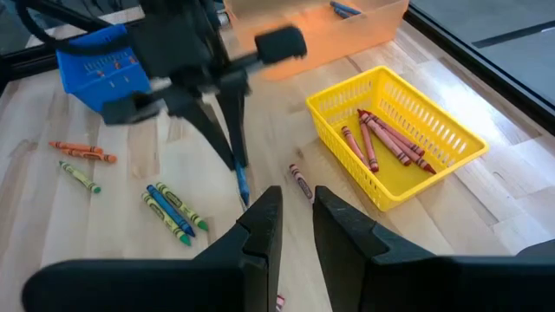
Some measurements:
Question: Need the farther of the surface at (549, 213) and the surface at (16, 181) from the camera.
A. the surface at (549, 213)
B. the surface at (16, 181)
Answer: B

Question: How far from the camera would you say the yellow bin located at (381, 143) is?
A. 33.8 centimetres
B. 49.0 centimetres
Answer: A

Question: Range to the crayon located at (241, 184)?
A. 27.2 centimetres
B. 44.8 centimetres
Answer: A

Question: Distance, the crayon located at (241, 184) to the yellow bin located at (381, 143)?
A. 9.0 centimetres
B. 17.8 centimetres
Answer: B

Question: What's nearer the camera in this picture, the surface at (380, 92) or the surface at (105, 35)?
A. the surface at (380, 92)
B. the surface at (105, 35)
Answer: A

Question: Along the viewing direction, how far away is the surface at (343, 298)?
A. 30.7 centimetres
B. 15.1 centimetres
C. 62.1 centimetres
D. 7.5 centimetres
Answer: D

